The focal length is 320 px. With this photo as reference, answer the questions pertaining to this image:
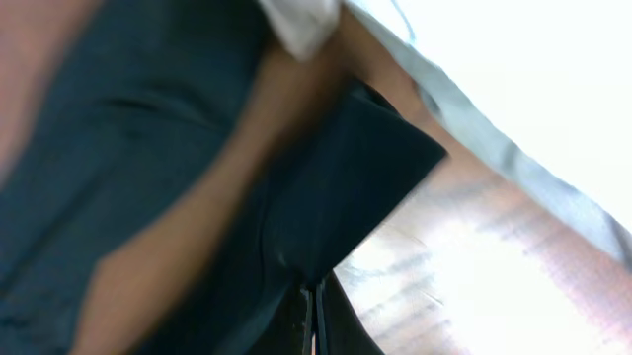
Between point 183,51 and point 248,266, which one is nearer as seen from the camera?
point 183,51

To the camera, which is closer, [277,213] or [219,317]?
[277,213]

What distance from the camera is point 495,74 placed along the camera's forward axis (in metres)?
0.169

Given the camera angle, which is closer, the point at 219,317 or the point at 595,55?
the point at 595,55

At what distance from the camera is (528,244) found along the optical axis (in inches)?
7.80

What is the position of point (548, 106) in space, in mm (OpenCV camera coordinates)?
(127, -37, 172)

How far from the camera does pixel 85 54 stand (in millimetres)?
222

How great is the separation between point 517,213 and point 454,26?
0.385 feet

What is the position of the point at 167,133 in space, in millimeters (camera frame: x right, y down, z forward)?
(-103, -30, 226)

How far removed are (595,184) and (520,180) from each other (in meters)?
0.036

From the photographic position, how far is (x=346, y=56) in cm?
19.1

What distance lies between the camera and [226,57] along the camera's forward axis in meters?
0.204

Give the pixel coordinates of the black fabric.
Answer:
[375, 169]

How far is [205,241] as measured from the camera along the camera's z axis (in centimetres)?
24.1

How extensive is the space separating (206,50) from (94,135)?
11.2 centimetres

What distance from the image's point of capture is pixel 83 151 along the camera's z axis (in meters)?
0.242

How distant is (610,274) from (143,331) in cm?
34.6

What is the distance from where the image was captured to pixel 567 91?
17.0cm
